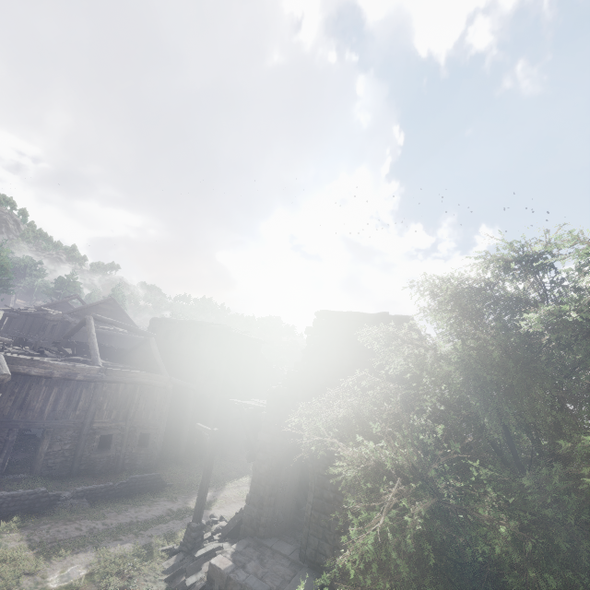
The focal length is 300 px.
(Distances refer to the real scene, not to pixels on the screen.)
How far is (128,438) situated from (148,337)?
812cm

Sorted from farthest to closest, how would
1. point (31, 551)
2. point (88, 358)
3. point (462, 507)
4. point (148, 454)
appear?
1. point (88, 358)
2. point (148, 454)
3. point (31, 551)
4. point (462, 507)

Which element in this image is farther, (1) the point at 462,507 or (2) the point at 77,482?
(2) the point at 77,482

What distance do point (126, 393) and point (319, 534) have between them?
1423 centimetres

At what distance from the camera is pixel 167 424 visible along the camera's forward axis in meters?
26.9

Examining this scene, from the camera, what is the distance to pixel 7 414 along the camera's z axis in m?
14.3

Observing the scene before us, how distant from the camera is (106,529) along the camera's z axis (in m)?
12.0

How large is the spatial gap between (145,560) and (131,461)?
9252mm

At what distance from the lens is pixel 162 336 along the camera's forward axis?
27969 millimetres

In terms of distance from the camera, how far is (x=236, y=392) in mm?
26984

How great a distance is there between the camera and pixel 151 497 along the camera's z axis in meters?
15.7

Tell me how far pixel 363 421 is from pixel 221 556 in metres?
8.91

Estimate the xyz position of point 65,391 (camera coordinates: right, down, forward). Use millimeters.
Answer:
(-12631, 5312, 16266)

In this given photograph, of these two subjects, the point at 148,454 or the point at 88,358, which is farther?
the point at 88,358

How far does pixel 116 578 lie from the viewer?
9.77 metres

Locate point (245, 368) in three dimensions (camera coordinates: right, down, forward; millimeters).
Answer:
(-5222, 7760, 31234)

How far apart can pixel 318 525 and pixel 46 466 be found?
14518mm

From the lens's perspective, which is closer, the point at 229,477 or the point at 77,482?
the point at 77,482

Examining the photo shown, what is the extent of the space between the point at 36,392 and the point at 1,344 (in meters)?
5.15

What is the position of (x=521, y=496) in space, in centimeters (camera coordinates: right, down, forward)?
(322, 287, 420)

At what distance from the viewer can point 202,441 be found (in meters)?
24.1

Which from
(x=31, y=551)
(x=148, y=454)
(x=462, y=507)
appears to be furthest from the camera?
(x=148, y=454)

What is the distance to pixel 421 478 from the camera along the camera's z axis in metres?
3.61
